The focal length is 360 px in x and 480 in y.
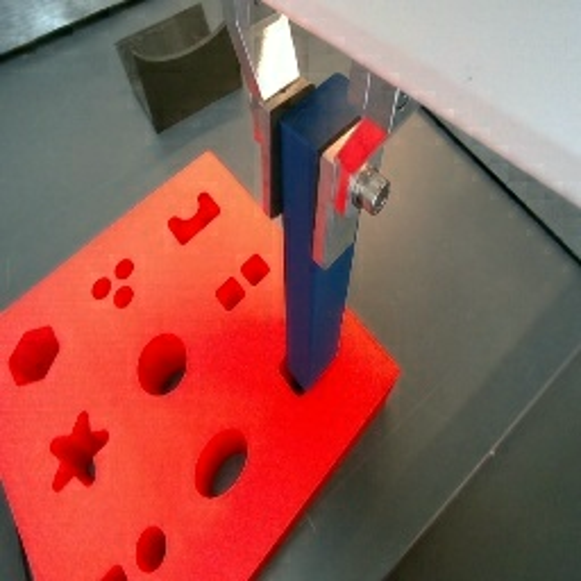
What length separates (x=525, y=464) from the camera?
0.233 metres

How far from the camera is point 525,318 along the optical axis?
0.314 metres

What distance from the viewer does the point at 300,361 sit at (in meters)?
0.215

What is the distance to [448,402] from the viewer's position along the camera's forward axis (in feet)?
0.939

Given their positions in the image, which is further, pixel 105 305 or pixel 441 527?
pixel 105 305

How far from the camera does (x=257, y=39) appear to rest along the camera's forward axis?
0.110 m

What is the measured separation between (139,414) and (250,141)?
0.267m

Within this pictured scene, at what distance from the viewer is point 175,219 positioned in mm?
304

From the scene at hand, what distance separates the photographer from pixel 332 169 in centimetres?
10.9

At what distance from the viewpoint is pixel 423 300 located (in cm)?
32.4

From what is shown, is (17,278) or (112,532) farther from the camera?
(17,278)

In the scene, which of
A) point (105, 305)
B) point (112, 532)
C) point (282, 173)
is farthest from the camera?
point (105, 305)

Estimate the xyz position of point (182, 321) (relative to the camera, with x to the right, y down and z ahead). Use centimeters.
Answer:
(-7.5, 1.6, 26.4)

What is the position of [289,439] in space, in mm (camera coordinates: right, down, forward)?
(4, 71, 229)

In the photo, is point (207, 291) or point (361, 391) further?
point (207, 291)

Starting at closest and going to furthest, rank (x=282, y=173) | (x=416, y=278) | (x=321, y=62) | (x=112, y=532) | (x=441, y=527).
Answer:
(x=282, y=173) → (x=112, y=532) → (x=441, y=527) → (x=416, y=278) → (x=321, y=62)

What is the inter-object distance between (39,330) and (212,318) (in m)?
0.131

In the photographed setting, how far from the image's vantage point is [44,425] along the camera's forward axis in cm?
23.4

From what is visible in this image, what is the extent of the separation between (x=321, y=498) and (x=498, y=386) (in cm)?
16.2

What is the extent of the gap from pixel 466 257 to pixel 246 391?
0.238 metres

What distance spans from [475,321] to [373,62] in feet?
0.948

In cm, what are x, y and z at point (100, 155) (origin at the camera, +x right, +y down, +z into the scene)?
(-21.2, -12.0, 40.9)

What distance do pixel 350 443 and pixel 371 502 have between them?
5.0cm
